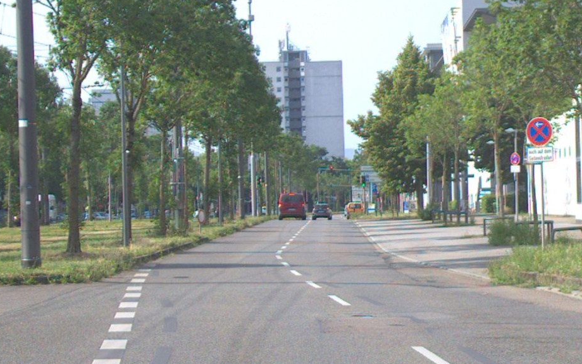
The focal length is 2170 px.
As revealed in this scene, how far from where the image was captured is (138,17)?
4717cm

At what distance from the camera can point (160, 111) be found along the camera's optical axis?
6231 centimetres

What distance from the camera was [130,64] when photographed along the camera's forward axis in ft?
170

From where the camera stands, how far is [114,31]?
161 feet

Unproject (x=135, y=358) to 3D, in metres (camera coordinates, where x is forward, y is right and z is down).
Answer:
(20.68, -1.49, 1.67)

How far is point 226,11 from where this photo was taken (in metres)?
59.8

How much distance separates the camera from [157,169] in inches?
2450

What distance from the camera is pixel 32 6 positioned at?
48.4m

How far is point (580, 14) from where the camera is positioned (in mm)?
47511

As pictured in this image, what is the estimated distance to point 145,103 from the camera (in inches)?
2437
